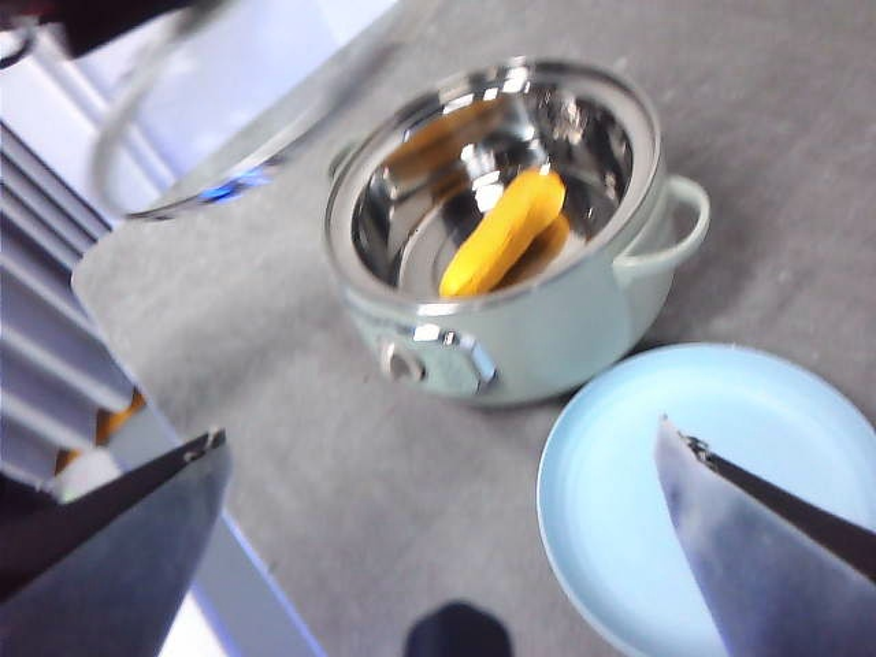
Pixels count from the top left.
To center on the yellow corn, the arm must translate right.
The gap between the jaw tips and the plate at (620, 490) is about 30.1 centimeters.
